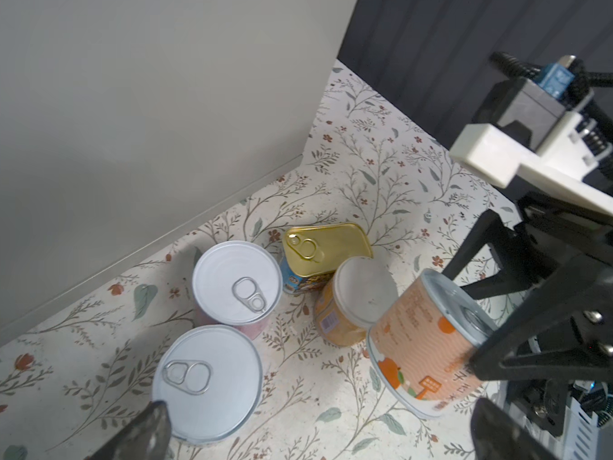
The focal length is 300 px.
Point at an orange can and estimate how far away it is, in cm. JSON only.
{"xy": [419, 346], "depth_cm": 18.8}
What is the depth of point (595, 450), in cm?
36.7
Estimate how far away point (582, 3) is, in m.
0.442
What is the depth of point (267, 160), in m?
0.360
